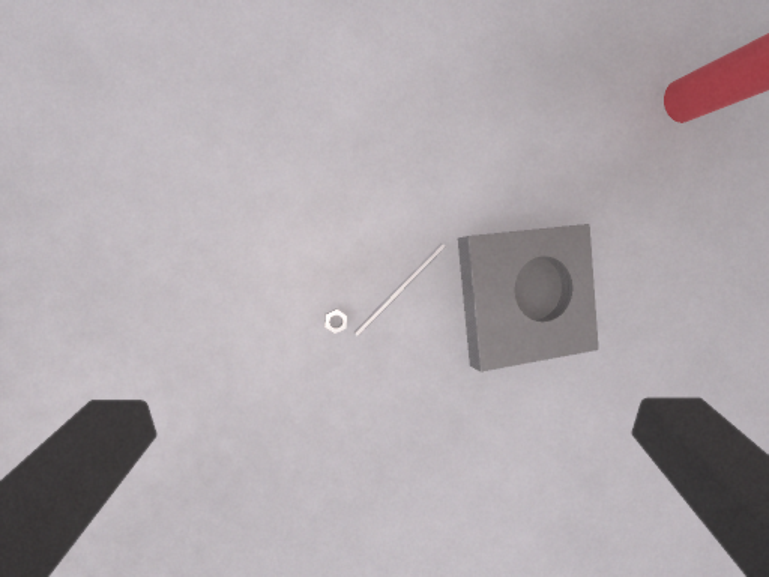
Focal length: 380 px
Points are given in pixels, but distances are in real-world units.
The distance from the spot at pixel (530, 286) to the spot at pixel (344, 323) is 10 cm.
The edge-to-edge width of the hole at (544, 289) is 3 cm.
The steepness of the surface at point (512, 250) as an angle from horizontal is 0°.
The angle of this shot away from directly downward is 13°.
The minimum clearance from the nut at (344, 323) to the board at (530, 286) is 6 cm.
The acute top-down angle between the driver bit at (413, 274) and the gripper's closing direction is 44°.
